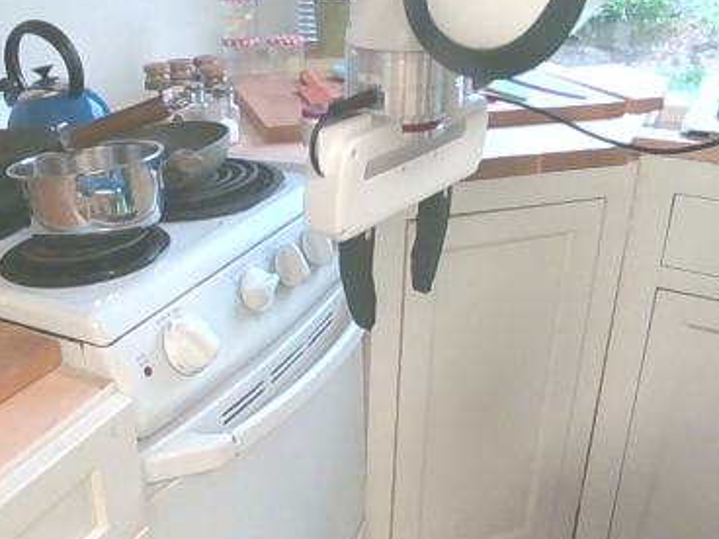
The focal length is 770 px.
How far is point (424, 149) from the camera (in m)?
0.63
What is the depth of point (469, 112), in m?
0.64
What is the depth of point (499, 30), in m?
0.43
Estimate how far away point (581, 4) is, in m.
0.42
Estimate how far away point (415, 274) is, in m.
0.71
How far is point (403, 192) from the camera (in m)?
0.62
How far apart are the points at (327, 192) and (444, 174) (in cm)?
14.1
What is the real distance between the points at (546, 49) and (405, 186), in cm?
20.0
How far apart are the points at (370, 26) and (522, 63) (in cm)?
14.9
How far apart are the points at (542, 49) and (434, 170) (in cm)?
21.5
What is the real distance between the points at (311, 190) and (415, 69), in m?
0.12
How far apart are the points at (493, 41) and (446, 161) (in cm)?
22.3
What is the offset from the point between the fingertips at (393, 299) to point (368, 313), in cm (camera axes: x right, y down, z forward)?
-2.9, 0.8, -4.2
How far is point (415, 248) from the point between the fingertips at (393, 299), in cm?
5.3
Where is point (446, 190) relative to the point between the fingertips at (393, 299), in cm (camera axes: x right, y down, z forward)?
4.4, -9.7, -1.4
